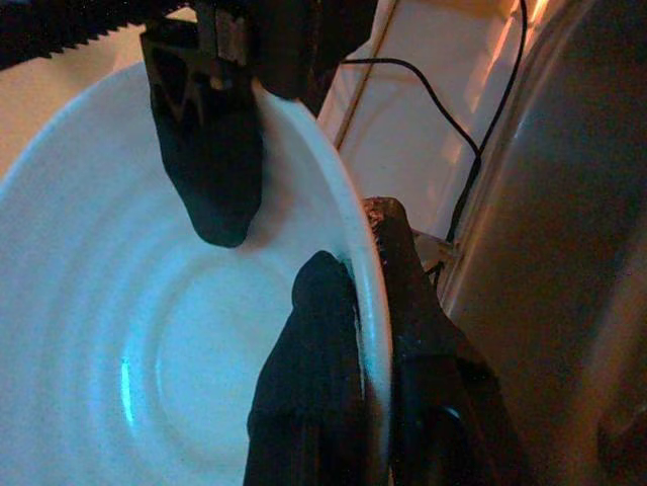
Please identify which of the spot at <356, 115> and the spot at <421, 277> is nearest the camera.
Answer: The nearer one is the spot at <421, 277>.
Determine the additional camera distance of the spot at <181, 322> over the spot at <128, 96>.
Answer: Looks like 2.4 centimeters.
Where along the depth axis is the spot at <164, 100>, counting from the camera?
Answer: 10.6 centimeters.
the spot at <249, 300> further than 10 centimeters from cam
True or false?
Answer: True
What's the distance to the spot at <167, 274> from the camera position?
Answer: Roughly 15.5 centimeters.
